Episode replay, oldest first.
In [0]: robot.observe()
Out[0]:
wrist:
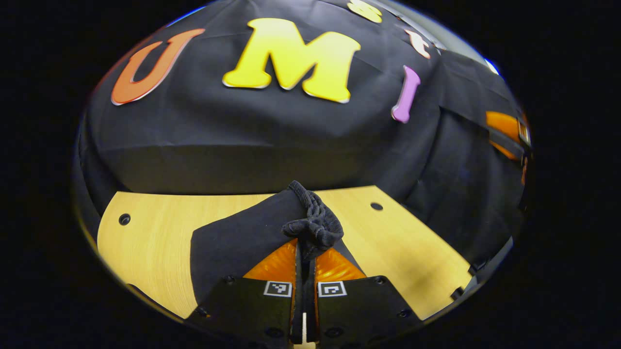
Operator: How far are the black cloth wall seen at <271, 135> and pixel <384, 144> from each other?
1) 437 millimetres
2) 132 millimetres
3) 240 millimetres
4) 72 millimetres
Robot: 1)
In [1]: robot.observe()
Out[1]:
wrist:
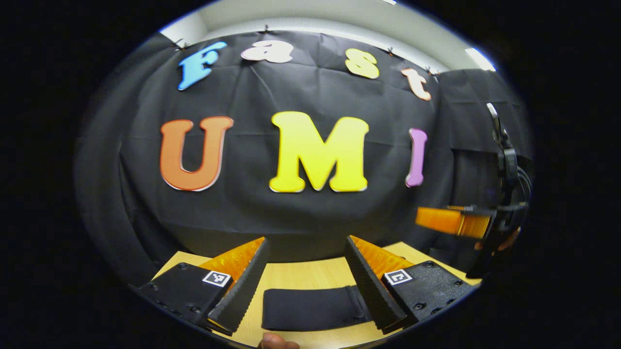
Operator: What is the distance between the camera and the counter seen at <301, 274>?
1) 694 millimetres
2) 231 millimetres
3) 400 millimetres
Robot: 3)
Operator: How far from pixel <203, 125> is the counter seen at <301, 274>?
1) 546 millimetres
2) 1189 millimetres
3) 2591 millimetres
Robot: 1)
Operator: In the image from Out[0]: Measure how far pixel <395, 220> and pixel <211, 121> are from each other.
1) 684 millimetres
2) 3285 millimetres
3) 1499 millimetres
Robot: 1)
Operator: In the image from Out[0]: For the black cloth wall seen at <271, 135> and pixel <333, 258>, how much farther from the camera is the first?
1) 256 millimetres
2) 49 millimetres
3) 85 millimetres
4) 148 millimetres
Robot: 1)
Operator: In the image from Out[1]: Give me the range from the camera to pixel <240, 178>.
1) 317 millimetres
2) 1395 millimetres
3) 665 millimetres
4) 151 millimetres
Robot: 1)
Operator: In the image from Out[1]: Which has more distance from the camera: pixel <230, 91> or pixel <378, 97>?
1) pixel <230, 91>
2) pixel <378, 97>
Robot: 2)
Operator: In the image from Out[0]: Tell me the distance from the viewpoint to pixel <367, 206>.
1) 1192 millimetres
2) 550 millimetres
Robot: 2)
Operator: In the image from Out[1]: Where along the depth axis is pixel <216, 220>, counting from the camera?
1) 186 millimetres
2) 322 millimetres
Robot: 2)
